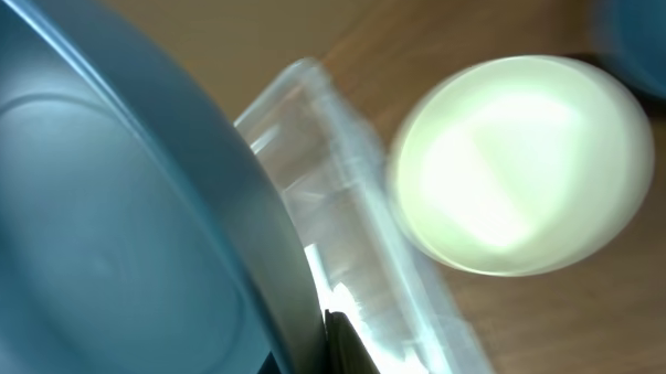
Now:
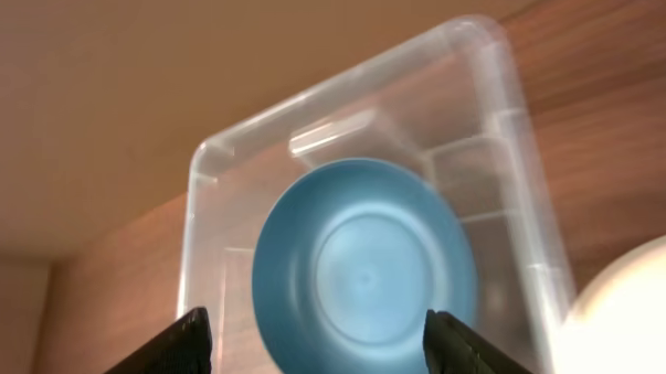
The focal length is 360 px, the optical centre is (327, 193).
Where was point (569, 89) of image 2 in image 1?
[339, 71]
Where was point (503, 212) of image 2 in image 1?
[325, 148]
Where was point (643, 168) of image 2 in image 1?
[374, 97]
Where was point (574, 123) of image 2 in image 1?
[345, 87]
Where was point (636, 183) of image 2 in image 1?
[374, 106]
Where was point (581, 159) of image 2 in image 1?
[351, 104]
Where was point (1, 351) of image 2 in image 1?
out of view
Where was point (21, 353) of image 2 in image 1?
out of view
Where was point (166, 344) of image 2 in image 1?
on the gripper
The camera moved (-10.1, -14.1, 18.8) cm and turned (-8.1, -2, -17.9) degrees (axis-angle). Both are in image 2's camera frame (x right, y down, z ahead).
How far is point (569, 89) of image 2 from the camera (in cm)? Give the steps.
Match in image 1: (339, 71)
Lens distortion: small
With the camera's turn undone = (339, 71) rotated by (8.1, 2, 17.9) degrees = (400, 24)
Disparity in x = 400 - 569 = -169 px
Pixels from centre = 400 - 327 = 73 px
Depth = (focal length * move right - pixels from centre * move ahead) / disparity = (360 * (-10.1) - 73 * 18.8) / (-169) = (-3636 - 1372.4) / (-169) = -5008.4 / (-169) = 29.6 cm
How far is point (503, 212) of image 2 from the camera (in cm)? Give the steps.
Match in image 1: (325, 148)
Lens distortion: small
With the camera's turn undone = (325, 148) rotated by (8.1, 2, 17.9) degrees = (360, 99)
Disparity in x = 360 - 503 = -143 px
Pixels from centre = 360 - 327 = 33 px
Depth = (focal length * move right - pixels from centre * move ahead) / disparity = (360 * (-10.1) - 33 * 18.8) / (-143) = (-3636 - 620.4) / (-143) = -4256.4 / (-143) = 29.8 cm
